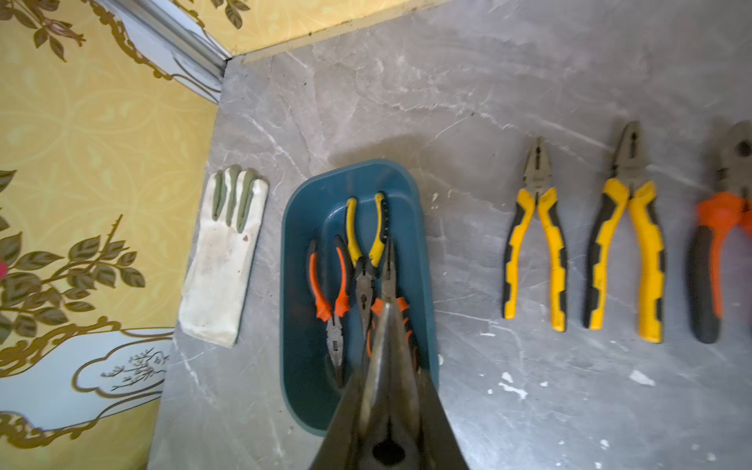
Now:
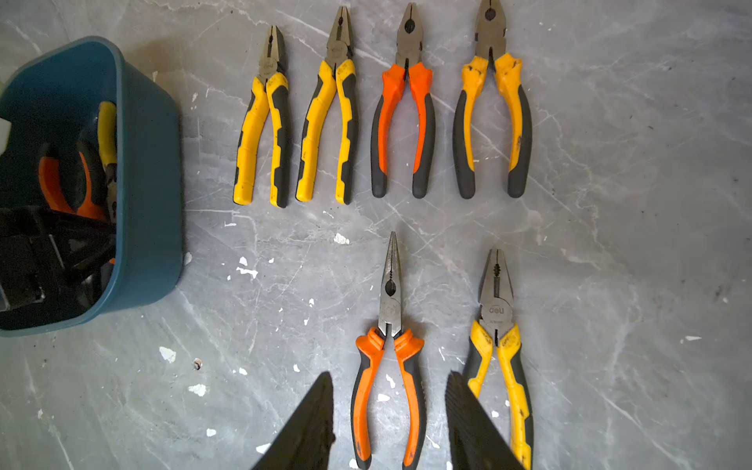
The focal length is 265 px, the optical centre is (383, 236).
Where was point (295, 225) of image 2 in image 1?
[573, 350]
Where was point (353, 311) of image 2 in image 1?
[668, 468]
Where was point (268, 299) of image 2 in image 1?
[544, 426]
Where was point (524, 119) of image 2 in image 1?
out of view
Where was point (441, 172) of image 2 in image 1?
out of view
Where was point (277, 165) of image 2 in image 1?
[562, 288]
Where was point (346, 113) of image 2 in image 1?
[654, 242]
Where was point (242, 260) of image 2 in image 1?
[506, 376]
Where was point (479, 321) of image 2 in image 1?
out of view
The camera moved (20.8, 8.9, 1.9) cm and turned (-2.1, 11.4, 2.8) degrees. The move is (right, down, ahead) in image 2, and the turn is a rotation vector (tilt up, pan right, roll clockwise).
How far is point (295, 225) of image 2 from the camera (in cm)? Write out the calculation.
Same point in image 1: (573, 350)
Lens distortion: small
Corrected for the turn = (573, 350) rotated by (2.1, -11.4, -2.8) degrees = (505, 320)
Parallax in x = 505 - 295 = 210 px
Pixels from centre = 505 - 383 = 122 px
Depth = (focal length * move right - pixels from centre * move ahead) / parallax = (265 * 20.8 - 122 * 1.9) / 210 = (5512 - 231.8) / 210 = 5280.2 / 210 = 25.1 cm
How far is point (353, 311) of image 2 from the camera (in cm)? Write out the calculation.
Same point in image 1: (668, 468)
Lens distortion: small, but non-square pixels can throw off triangulation
Depth ≈ 22.9 cm
